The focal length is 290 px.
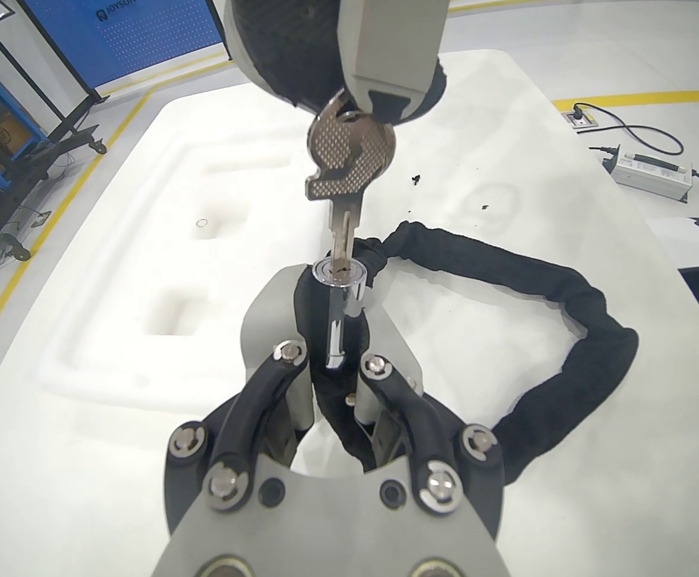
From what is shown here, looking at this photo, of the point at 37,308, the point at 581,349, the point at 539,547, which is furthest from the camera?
the point at 37,308

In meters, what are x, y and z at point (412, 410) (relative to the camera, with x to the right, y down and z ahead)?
(0.016, 0.032, 0.074)

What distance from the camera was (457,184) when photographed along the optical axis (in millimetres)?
289

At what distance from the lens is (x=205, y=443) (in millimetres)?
67

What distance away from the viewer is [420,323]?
0.694 feet

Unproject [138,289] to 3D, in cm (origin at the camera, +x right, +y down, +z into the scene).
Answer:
(-17.2, 0.1, 21.8)

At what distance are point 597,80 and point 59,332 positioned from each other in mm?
2298

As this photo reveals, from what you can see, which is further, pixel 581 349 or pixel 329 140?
pixel 581 349

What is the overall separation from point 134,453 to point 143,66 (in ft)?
11.808

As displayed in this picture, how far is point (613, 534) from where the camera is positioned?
133 mm

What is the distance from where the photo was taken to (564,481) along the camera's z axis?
0.150 metres

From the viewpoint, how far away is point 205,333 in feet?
0.619

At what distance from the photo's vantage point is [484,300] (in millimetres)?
215

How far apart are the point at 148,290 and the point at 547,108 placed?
1.557 ft

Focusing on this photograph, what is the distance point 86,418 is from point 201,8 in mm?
3209

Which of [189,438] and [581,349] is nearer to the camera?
[189,438]

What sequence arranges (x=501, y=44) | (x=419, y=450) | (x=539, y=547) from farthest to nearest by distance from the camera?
(x=501, y=44), (x=539, y=547), (x=419, y=450)

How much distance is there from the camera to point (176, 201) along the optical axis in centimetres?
27.2

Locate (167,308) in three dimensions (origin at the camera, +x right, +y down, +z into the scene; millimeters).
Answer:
(-142, 16, 210)

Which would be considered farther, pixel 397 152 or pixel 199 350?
pixel 397 152

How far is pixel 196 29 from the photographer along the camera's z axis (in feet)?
7.300

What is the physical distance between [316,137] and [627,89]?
7.105ft

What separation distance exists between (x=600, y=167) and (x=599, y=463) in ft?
0.900
